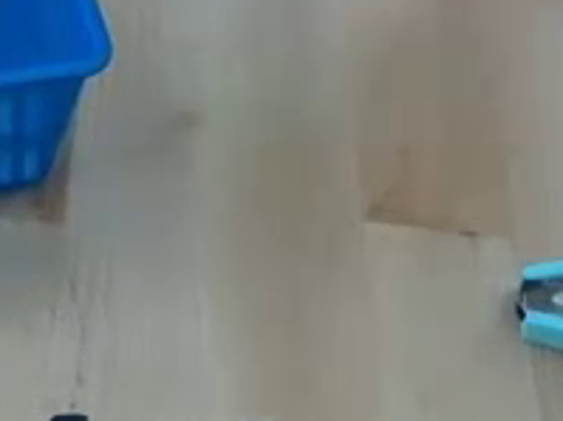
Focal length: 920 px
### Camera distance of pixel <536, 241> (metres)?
0.328 m

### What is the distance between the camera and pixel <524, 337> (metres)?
0.295 m

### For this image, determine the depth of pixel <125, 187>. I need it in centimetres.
30.6 cm

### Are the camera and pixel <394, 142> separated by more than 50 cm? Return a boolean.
False

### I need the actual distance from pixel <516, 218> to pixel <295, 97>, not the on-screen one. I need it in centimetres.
8.7 cm

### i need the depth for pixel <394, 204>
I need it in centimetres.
32.6 cm

